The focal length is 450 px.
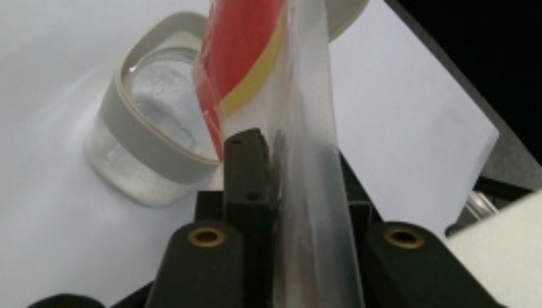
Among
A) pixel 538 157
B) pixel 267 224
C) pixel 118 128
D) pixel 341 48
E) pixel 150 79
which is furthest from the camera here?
pixel 538 157

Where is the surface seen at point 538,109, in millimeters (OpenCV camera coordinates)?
(737, -121, 1297)

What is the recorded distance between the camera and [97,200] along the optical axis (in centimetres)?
27.6

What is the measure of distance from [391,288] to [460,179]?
1.393 ft

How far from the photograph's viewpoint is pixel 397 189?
408 millimetres

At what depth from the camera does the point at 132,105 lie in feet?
0.648

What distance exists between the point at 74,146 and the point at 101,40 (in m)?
0.084

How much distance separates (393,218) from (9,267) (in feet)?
0.980

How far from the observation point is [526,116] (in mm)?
1342

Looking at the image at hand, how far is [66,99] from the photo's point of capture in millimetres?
286

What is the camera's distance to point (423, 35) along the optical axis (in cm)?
137.7

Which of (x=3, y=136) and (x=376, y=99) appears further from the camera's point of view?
(x=376, y=99)

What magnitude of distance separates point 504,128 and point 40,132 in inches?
61.80

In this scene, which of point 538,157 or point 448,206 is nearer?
point 448,206

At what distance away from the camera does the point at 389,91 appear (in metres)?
0.442

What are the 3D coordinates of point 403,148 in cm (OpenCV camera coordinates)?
(12.2, -0.5, 42.7)

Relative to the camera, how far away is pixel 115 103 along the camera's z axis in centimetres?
20.5
